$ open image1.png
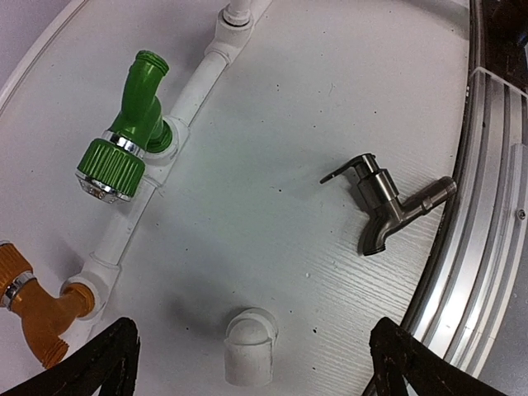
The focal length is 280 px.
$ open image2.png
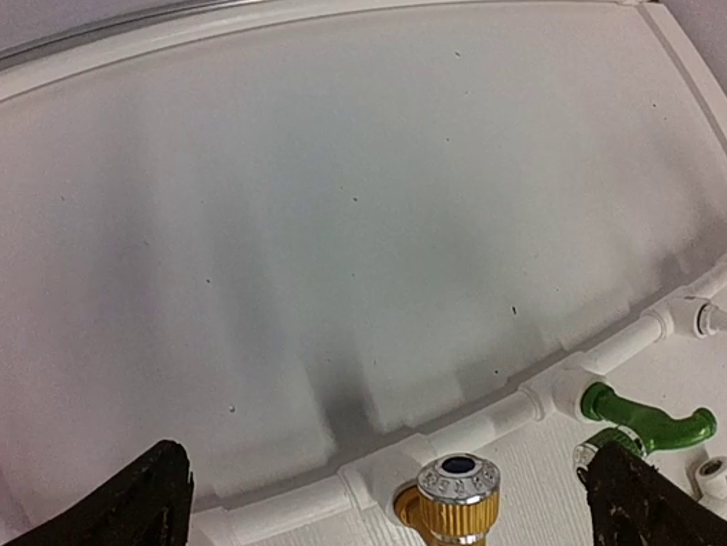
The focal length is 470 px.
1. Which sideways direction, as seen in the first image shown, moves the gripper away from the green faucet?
right
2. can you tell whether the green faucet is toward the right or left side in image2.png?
right
